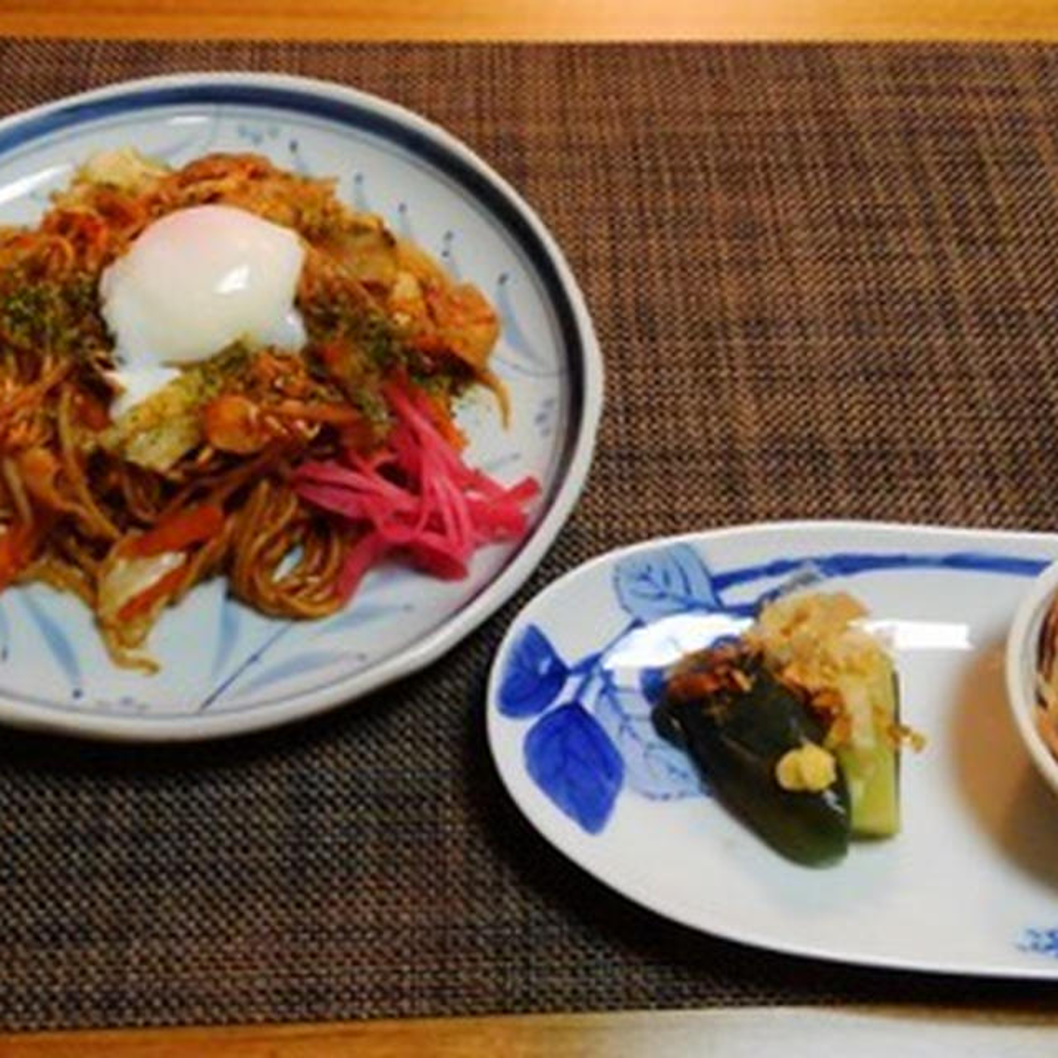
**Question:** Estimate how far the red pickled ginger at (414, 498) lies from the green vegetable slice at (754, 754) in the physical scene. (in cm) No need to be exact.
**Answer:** Close to 12cm.

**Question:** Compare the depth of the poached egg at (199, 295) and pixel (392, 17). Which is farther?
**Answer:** Pixel (392, 17) is the more distant one.

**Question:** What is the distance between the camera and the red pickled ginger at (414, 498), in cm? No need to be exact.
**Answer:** 66cm from the camera.

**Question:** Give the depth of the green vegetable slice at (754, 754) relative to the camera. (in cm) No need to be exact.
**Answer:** 61cm from the camera.

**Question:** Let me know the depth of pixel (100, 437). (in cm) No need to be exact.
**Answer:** The depth is 64cm.

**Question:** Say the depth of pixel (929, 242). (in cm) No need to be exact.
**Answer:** Around 78cm.

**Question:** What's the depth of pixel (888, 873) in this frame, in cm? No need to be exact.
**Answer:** It's about 61cm away.

